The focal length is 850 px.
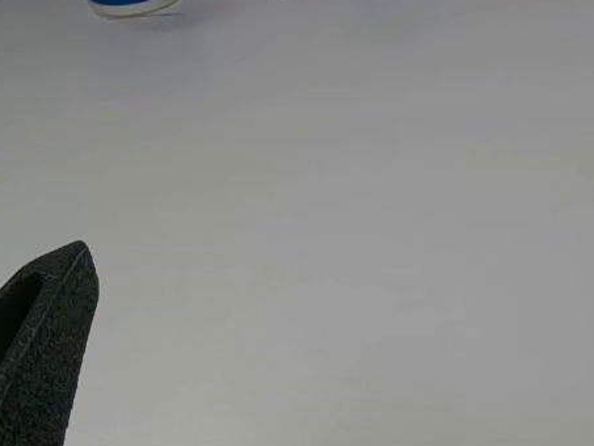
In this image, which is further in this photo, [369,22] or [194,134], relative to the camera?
[369,22]

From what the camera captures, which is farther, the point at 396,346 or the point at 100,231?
the point at 100,231

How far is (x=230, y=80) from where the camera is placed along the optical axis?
0.459 metres

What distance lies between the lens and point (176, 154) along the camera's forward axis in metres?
0.407

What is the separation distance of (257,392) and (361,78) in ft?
0.699

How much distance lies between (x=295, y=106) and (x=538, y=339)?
0.195 metres

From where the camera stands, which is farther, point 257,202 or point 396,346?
point 257,202

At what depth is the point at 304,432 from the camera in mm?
264

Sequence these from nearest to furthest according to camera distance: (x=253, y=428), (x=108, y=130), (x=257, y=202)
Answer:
(x=253, y=428) < (x=257, y=202) < (x=108, y=130)

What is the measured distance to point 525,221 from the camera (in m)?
0.331

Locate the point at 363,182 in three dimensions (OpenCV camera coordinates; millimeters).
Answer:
(30, -17, 368)

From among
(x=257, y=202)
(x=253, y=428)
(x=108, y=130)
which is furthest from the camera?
(x=108, y=130)

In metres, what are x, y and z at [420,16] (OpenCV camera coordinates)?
(0.072, -0.118, 0.492)

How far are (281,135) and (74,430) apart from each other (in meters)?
0.182

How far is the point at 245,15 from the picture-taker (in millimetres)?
526

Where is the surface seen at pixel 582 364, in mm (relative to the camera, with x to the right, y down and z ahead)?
(94, 46, 268)

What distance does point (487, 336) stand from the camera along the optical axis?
28.4cm

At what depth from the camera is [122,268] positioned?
34.5 cm

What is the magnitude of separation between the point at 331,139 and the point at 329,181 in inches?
1.35

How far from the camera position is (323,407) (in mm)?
271

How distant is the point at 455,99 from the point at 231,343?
182mm

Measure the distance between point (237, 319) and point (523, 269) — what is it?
0.351 ft

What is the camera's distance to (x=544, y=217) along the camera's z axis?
0.331 m
